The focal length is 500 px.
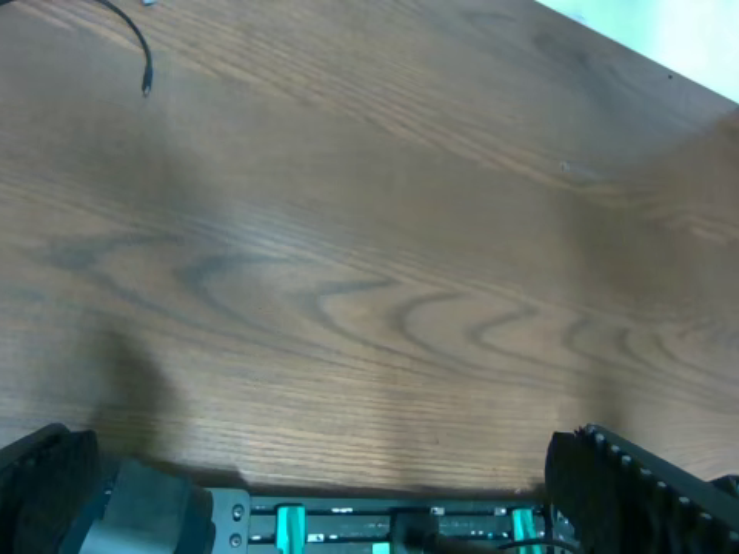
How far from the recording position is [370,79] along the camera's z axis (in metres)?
0.596

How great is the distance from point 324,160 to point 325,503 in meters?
0.331

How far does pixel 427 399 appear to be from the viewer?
49.7 cm

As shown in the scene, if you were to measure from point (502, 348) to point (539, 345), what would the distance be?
0.183ft

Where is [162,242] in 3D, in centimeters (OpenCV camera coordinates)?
(-17.9, -3.0, 41.8)

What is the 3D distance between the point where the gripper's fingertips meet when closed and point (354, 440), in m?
0.370

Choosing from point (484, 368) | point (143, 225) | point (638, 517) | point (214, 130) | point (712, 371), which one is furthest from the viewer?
point (712, 371)

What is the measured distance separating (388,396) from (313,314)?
106mm

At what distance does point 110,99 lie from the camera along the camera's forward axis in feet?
1.423

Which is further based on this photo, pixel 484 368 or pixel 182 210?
pixel 484 368

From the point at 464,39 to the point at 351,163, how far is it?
30.2 centimetres

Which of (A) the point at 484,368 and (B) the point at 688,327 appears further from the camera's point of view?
(B) the point at 688,327

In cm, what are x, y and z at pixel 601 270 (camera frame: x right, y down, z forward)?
(30.4, -0.9, 68.6)

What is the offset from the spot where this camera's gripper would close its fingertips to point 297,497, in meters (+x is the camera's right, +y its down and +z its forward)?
(-0.050, 0.149, 0.314)

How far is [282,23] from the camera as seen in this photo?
55.8cm

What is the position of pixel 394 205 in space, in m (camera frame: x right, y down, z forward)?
(0.027, -0.079, 0.554)

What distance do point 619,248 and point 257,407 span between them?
1.820 feet

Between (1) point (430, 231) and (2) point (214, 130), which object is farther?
(1) point (430, 231)

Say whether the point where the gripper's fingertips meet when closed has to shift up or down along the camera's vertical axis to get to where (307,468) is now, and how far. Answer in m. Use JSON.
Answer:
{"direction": "down", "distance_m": 0.128}

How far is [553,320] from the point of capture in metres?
0.614

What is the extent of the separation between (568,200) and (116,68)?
1.878 feet

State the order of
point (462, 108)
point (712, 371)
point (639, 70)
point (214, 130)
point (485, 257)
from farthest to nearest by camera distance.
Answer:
point (639, 70)
point (712, 371)
point (462, 108)
point (485, 257)
point (214, 130)

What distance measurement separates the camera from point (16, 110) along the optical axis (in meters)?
0.392

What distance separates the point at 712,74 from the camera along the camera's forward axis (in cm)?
98.5

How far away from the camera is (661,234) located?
780mm

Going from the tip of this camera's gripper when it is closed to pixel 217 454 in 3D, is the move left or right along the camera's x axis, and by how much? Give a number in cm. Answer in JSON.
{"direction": "left", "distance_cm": 11.2}

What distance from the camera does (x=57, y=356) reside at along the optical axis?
0.354m
